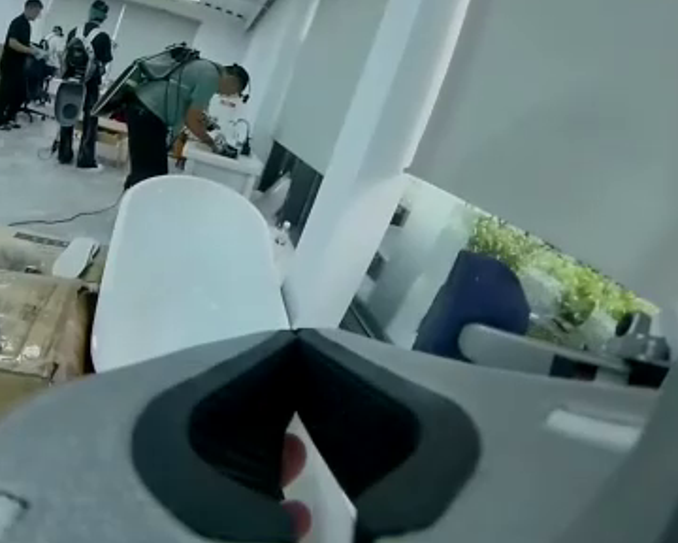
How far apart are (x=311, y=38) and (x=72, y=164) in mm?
2682

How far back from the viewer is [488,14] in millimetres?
596

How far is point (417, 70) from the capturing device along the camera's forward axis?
715 mm

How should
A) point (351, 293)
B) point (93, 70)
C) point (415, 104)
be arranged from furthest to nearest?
point (93, 70) > point (351, 293) > point (415, 104)

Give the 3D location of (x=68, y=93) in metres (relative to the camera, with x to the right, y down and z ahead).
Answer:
(-2.556, -1.546, 1.599)

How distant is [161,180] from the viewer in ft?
3.82

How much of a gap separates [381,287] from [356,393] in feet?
4.21

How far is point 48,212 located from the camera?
1417 mm

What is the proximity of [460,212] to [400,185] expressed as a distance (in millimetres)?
280

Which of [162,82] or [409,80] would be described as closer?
[409,80]

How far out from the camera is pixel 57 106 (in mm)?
1626

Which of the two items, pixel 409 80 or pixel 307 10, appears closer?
pixel 409 80

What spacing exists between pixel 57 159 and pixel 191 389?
3522mm

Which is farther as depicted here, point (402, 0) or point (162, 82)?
point (162, 82)

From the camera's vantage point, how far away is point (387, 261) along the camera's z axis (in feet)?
4.35

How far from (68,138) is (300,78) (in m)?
2.49

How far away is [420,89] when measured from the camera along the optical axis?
0.75 m

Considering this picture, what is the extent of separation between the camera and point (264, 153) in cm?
234.2

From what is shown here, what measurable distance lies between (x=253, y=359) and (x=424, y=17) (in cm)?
98.4

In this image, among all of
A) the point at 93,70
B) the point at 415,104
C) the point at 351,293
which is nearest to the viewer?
the point at 415,104

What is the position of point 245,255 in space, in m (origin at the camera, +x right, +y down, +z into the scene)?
(-0.477, -0.072, 1.416)

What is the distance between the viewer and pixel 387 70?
734 millimetres

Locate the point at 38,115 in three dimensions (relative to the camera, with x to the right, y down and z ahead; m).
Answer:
(-3.896, -1.780, 2.087)
